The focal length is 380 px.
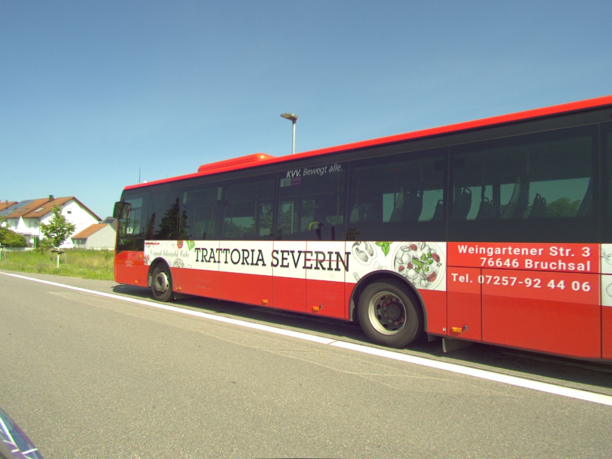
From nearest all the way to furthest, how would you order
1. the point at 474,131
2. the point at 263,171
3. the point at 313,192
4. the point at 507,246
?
the point at 507,246
the point at 474,131
the point at 263,171
the point at 313,192

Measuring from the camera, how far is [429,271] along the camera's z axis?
4.91 m

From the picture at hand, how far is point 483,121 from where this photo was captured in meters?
4.68

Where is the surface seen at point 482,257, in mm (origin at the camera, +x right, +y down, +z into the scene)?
(2072, 320, 4520)

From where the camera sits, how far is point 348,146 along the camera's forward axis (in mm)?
5892

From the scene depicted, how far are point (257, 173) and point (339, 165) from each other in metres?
1.98

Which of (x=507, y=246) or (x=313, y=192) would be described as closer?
(x=507, y=246)

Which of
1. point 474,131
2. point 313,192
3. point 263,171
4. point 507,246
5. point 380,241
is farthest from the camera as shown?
point 313,192

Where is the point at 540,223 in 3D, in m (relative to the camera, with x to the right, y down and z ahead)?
(2.53, -0.07, 4.16)

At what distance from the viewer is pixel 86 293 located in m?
10.3

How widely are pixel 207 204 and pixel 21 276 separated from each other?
10.3 m

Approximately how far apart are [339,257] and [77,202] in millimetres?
85074

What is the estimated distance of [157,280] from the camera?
30.0ft

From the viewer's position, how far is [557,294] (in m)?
4.03

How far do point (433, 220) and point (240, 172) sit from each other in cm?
407

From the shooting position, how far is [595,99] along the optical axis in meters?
4.01

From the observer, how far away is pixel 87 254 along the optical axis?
2542 inches

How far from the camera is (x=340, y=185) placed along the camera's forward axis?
27.7 ft

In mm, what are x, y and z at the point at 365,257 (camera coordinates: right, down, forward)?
(860, 385, 5506)

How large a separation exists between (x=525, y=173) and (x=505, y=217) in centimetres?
245

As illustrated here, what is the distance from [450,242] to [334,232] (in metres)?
1.76

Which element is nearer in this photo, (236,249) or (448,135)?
(448,135)

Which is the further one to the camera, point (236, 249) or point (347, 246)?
point (236, 249)
